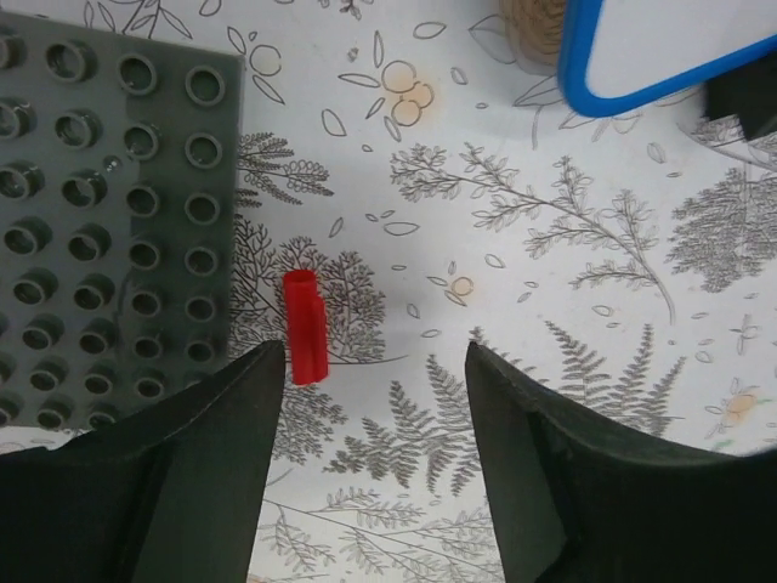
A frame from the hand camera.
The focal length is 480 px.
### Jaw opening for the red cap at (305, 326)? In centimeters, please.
It's about 1.3 cm across.

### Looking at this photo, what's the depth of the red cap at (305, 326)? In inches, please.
It's 6.3 in away.

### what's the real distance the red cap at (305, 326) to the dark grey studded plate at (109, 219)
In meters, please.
~0.066 m

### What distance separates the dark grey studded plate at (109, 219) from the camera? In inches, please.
Around 5.4 in.

